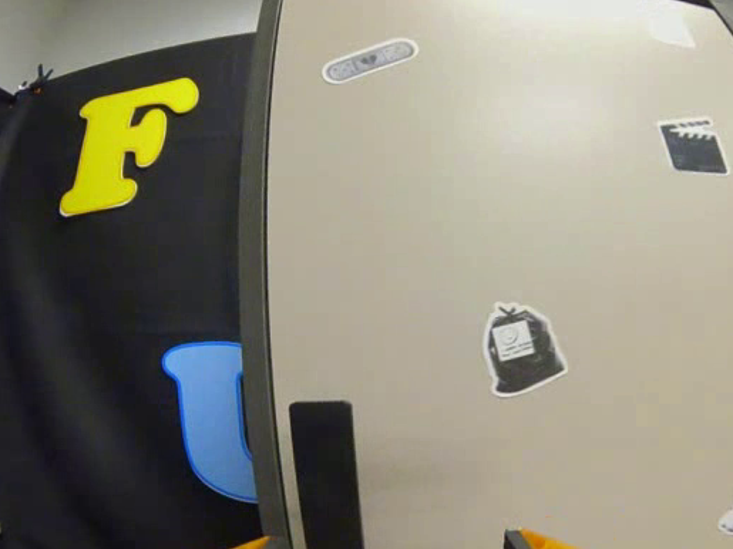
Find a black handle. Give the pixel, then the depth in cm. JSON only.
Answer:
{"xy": [330, 509], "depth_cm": 22.1}

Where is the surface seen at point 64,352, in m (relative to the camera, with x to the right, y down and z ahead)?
(-0.529, 0.131, 0.683)

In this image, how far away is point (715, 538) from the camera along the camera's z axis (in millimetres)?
181

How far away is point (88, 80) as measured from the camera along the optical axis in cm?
80.7

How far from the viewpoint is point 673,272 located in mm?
221

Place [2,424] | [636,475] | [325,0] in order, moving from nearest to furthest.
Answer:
[636,475]
[325,0]
[2,424]

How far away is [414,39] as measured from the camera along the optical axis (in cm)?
27.5

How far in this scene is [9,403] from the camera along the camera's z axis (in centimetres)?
62.8

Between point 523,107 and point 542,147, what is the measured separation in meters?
0.03

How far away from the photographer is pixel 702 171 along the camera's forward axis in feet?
0.75

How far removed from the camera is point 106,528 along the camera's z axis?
60.9 cm

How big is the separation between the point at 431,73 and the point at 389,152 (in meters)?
0.07

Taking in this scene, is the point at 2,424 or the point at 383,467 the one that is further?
the point at 2,424

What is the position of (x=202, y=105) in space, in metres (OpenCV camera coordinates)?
(-0.305, -0.370, 0.786)

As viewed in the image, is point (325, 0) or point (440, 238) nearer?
point (440, 238)

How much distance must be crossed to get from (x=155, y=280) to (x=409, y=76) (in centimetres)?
60.7

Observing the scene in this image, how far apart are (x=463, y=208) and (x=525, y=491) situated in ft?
0.58

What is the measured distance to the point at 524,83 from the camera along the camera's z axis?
0.26 meters
